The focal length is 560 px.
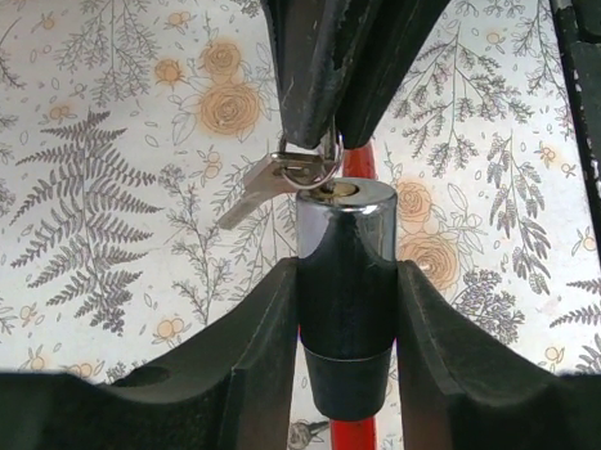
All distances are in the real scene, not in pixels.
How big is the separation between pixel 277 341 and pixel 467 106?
0.308m

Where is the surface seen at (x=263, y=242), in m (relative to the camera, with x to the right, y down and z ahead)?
(-0.023, 0.011, 0.358)

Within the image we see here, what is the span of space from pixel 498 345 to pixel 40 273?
346 millimetres

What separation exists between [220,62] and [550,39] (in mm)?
237

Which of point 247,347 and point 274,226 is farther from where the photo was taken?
point 274,226

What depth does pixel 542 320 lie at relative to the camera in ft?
1.051

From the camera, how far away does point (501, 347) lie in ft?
0.286

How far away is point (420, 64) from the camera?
38.0 cm

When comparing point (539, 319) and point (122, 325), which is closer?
point (539, 319)

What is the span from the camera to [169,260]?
0.363 metres

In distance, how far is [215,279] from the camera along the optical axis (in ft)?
1.165

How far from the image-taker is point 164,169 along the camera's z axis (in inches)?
15.04

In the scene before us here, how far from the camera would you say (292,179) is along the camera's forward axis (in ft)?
0.423

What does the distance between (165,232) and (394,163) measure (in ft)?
0.510

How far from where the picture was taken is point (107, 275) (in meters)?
0.366

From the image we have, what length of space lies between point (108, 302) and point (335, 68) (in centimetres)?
29.5

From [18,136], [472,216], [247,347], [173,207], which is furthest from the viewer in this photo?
[18,136]

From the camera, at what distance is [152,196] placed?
37.7 centimetres

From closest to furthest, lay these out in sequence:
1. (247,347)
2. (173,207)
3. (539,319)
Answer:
(247,347) < (539,319) < (173,207)

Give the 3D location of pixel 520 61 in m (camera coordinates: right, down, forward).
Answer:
(0.155, -0.115, 0.371)

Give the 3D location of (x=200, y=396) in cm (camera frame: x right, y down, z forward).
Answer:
(-1.1, 1.9, 6.2)

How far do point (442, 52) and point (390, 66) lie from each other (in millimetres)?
301

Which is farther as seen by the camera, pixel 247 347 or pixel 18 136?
pixel 18 136
